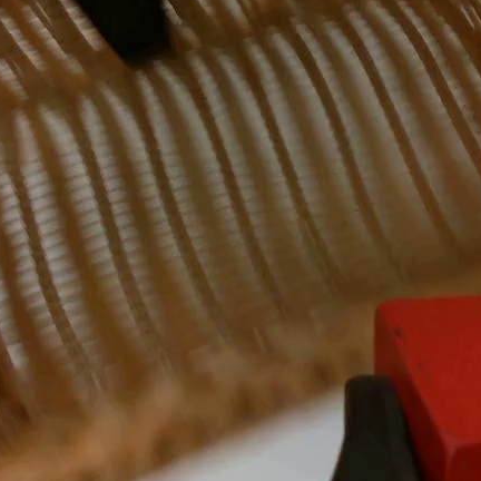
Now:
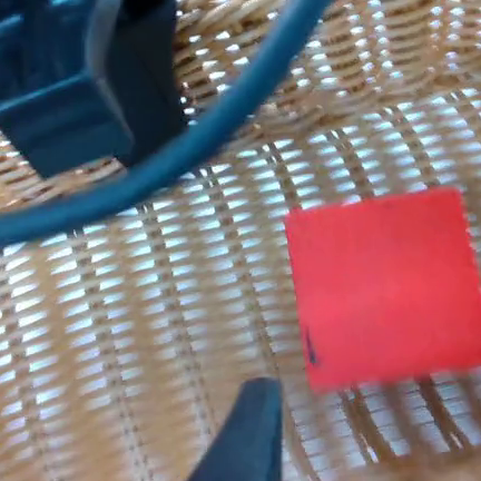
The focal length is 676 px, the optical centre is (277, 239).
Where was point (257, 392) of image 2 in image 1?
on the gripper
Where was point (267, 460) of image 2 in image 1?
on the gripper
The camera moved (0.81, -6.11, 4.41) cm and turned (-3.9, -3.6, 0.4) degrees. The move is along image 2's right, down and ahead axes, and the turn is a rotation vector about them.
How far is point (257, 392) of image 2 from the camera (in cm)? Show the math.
Match in image 1: it moves with the camera, so can't triangulate
Depth by eye ≈ 10.8 cm
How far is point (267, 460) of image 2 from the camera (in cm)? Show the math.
Match in image 1: it moves with the camera, so can't triangulate
Depth by eye ≈ 8.6 cm
